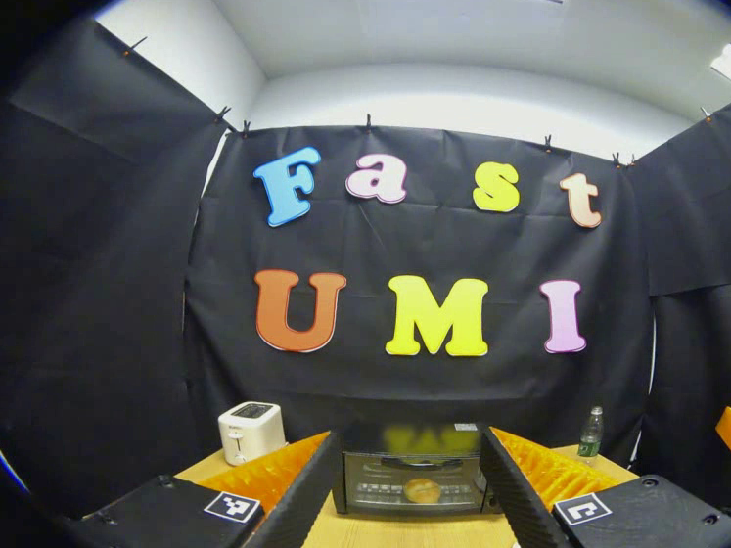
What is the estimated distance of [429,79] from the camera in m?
1.48

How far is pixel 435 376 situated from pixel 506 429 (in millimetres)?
311

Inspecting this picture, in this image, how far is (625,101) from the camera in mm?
1108

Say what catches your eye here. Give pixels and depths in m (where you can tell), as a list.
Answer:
- black electric oven (408, 482): 0.415 m
- water bottle (590, 432)
- white toaster (250, 432): 0.576 m

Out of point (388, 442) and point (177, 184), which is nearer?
point (388, 442)

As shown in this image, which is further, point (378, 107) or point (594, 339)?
point (378, 107)

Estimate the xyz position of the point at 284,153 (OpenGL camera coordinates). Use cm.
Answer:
(-33.8, 54.3, -113.4)

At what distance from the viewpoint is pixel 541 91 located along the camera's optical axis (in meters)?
1.16

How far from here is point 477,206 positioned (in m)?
1.04

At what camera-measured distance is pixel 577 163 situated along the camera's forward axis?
1017 millimetres

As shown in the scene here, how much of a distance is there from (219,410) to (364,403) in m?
0.51

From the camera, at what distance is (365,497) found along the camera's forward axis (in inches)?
16.51

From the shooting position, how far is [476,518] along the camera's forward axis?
0.39m

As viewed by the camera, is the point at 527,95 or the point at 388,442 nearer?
the point at 388,442

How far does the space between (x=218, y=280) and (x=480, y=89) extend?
1.46m

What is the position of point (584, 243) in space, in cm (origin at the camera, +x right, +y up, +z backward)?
(79.7, 14.9, -94.4)

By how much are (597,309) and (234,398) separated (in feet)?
4.29

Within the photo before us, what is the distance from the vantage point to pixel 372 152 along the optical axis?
1.12 metres
